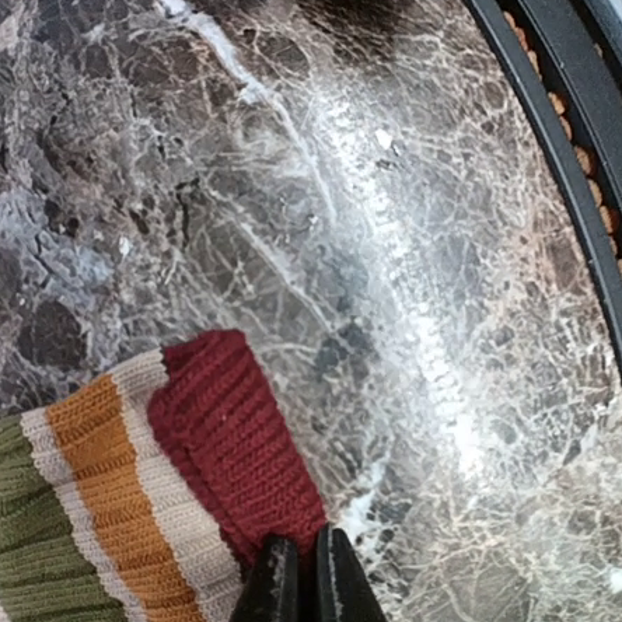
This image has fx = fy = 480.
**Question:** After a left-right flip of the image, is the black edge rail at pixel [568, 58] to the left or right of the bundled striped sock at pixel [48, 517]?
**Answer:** left

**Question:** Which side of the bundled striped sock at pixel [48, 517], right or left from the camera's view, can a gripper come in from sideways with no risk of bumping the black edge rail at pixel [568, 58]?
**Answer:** left

